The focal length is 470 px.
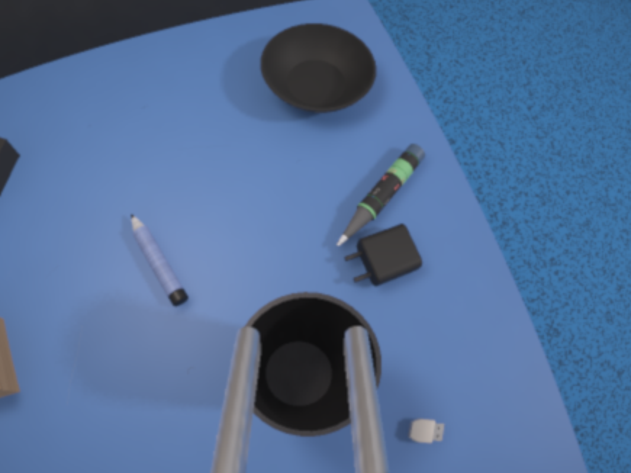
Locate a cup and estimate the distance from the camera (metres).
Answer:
(306,363), 0.353 metres

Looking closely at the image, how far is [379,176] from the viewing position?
0.418 metres

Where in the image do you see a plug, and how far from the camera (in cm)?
(388, 256), 36.9 cm

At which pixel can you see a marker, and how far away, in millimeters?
(158, 263), 359 millimeters

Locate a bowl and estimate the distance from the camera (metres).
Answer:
(318, 67), 0.451 metres

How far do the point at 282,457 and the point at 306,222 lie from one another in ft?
0.638

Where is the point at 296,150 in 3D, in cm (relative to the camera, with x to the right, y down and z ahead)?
(-1.7, -7.9, 42.1)

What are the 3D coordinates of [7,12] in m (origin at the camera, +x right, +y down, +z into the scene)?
(-0.406, -0.282, 0.466)

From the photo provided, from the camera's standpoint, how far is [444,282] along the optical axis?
389 mm

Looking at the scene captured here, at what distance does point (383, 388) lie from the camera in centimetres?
35.5

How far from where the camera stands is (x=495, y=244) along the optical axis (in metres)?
0.404

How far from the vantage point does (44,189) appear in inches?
15.19

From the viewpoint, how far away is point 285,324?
0.992 feet

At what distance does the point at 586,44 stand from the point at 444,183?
1.631 m

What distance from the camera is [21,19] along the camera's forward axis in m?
0.486

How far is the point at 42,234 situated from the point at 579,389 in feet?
4.125

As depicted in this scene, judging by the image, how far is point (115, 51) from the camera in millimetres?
446
